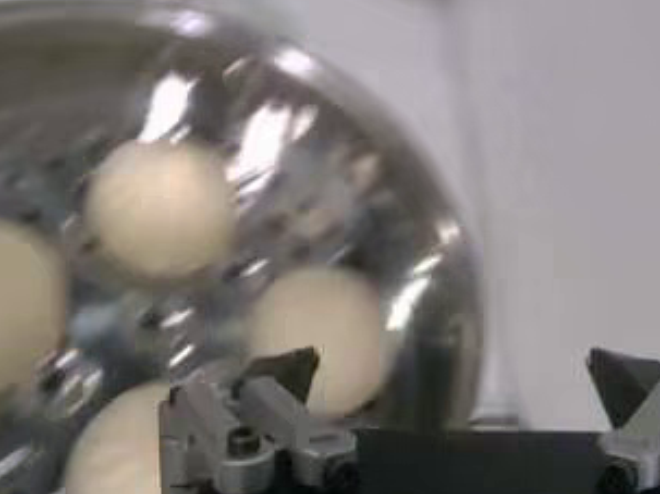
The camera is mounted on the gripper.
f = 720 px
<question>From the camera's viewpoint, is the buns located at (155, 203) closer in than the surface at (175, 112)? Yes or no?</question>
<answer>yes</answer>
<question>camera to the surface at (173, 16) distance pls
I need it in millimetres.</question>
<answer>397</answer>
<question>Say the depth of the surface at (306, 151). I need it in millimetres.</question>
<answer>432</answer>
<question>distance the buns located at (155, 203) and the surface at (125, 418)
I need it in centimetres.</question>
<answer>10.6</answer>
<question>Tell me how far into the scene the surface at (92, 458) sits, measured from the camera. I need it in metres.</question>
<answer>0.294</answer>
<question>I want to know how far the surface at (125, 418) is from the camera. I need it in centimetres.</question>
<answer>30.3</answer>
